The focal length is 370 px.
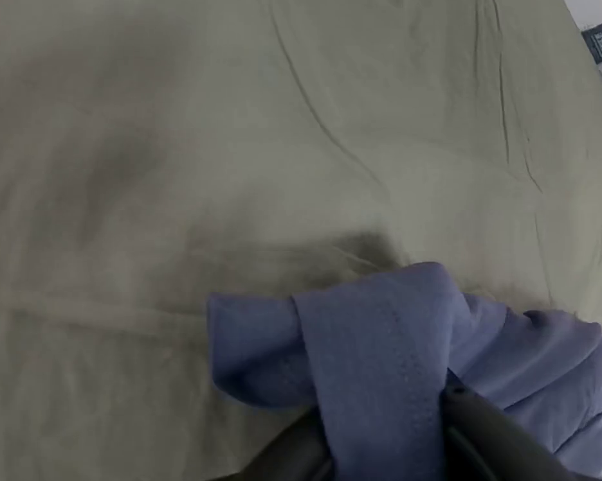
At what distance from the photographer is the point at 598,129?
0.48m

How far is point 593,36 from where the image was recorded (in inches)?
32.63

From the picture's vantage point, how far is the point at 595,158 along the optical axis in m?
0.42

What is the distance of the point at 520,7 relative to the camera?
31.9 centimetres
